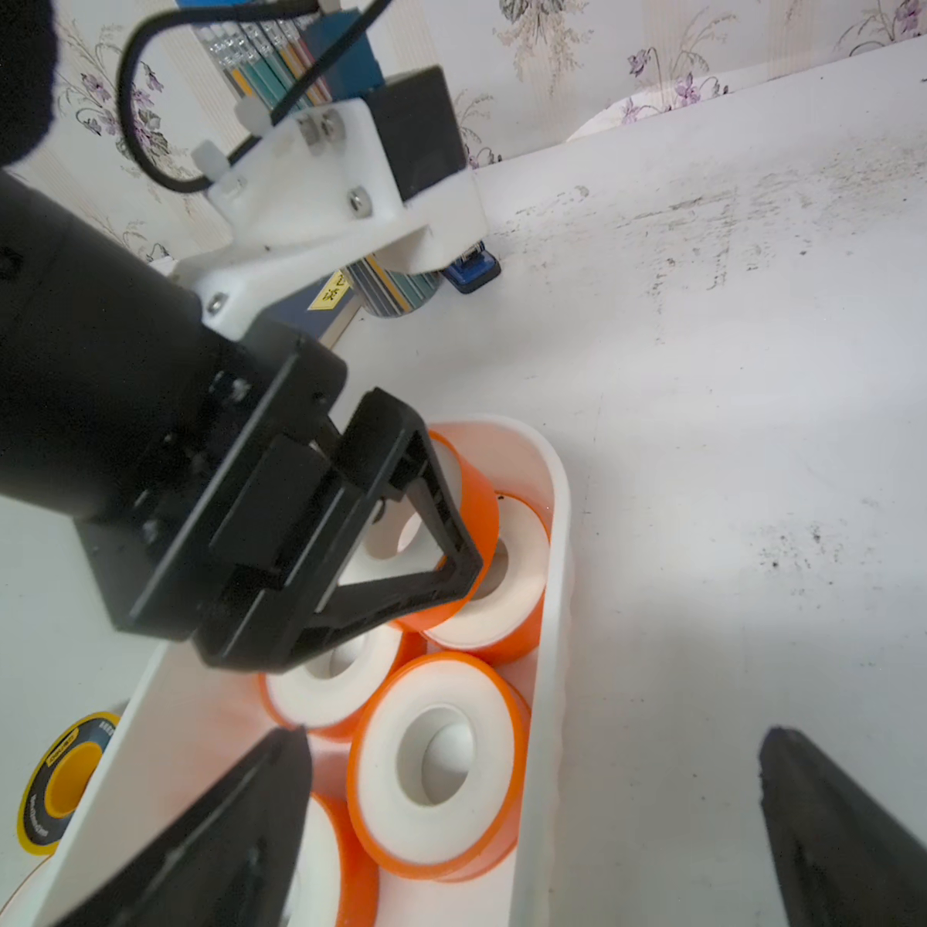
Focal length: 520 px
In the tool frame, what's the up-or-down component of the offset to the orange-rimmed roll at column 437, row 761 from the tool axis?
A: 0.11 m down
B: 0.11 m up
A
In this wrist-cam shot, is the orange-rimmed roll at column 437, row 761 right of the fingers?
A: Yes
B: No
B
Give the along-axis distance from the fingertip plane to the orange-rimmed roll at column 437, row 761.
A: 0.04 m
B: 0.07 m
B
